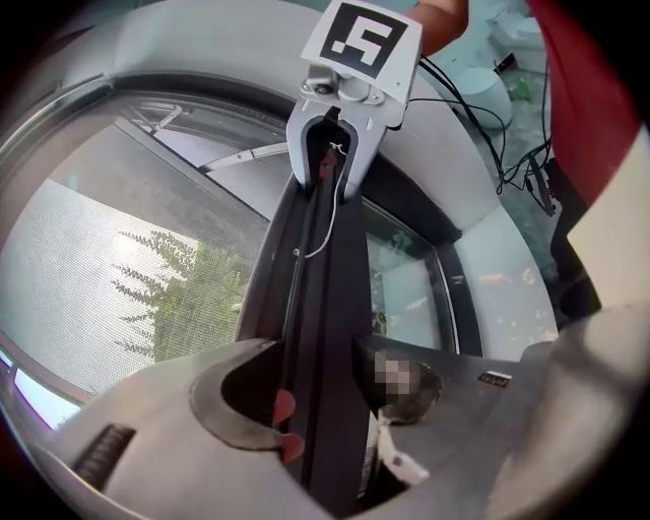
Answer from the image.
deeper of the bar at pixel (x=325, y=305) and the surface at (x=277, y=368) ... The bar at pixel (x=325, y=305).
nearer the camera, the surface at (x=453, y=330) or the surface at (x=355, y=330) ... The surface at (x=355, y=330).
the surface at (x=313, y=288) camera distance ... 119 millimeters.
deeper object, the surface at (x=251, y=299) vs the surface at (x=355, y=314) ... The surface at (x=355, y=314).
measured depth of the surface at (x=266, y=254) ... 115 millimeters.
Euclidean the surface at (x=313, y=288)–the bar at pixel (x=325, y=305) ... 16 millimeters.
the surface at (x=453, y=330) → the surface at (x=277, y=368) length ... 666 millimeters.
